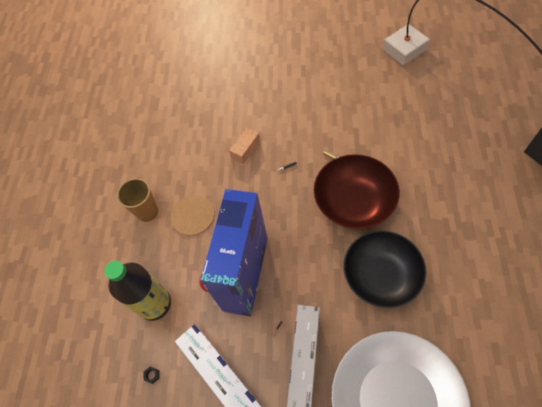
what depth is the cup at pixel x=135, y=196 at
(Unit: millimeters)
961 mm
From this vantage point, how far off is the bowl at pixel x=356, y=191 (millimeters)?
961 mm
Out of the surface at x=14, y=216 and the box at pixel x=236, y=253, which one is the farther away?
the surface at x=14, y=216
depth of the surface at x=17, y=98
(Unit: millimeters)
1173 mm
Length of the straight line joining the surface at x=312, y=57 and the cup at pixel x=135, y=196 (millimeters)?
568 mm
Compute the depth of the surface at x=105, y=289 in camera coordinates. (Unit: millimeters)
911 mm
